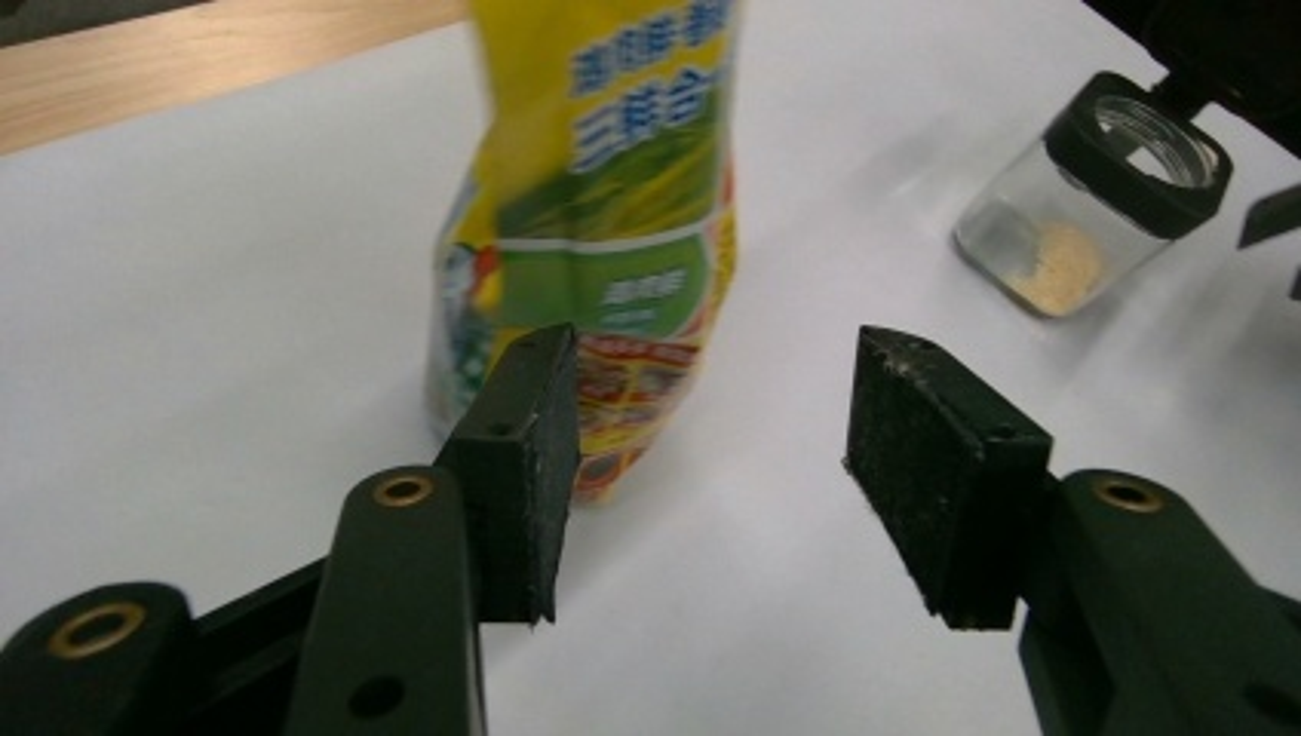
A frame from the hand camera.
From the lens, the jar at [1100, 197] is about 280 millimeters away.
The width of the jar at [1100, 197] is 68 millimeters.
From where the picture was taken, the pouch at [606, 231] is about 134 millimeters away.
Measured in 3D, the distance from the pouch at [606, 231] to the jar at [1100, 197] is 251 millimeters.
